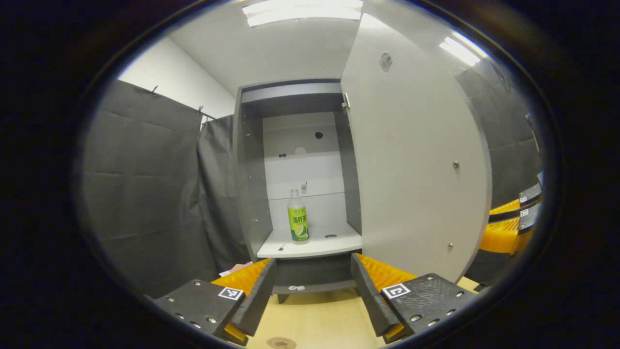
Please tell me whether the spot at pixel 277,165 or the spot at pixel 380,121 is farther from the camera.
I think the spot at pixel 277,165.
Please tell me whether the spot at pixel 198,96 or the spot at pixel 373,141 is farther from the camera.
I think the spot at pixel 198,96.
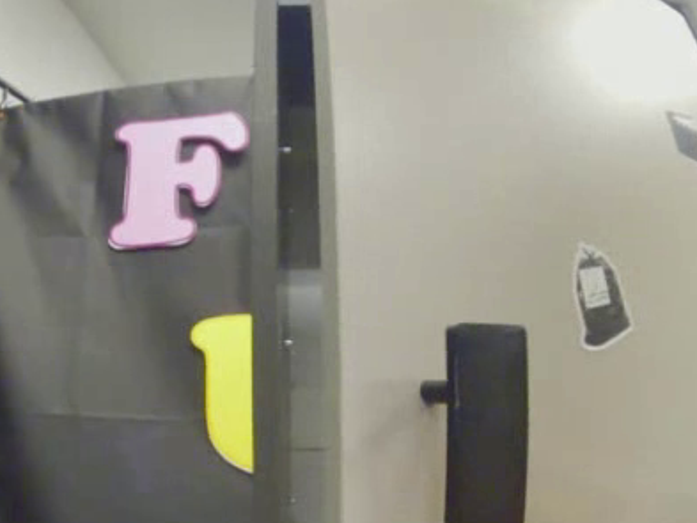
Please tell me whether the spot at pixel 201,281 or the spot at pixel 9,91 is farther from the camera.
I think the spot at pixel 9,91.
Please tell me whether the spot at pixel 148,456 or the spot at pixel 188,109 is farther from the camera.
I think the spot at pixel 188,109.
